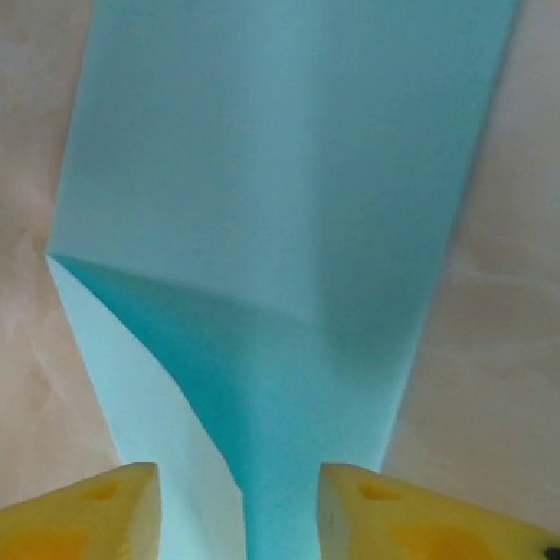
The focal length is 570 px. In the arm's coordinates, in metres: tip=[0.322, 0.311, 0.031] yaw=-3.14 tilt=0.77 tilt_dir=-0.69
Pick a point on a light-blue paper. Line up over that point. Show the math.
Light-blue paper: at (285, 91)
Where the gripper would land: (300, 461)
Offset right in the picture ~ -0.001 m
Offset up in the picture ~ 0.071 m
Picture right, in the arm's axes = (cos(yaw), sin(yaw)) = (cos(-3.14), sin(-3.14)) = (-1.000, -0.002)
Picture up, in the arm's axes = (-sin(yaw), cos(yaw)) = (0.002, -1.000)
Move = offset right * picture right + offset up * picture up = -0.001 * (-1.000, -0.002) + 0.071 * (0.002, -1.000) = (0.001, -0.071) m
New position = tip + move = (0.322, 0.311) + (0.001, -0.071) = (0.323, 0.240) m
Length of the move = sqrt(0.001**2 + (-0.071)**2) = 0.071 m
Lined up before moving (within 0.02 m)? 0.071 >= 0.02, so no
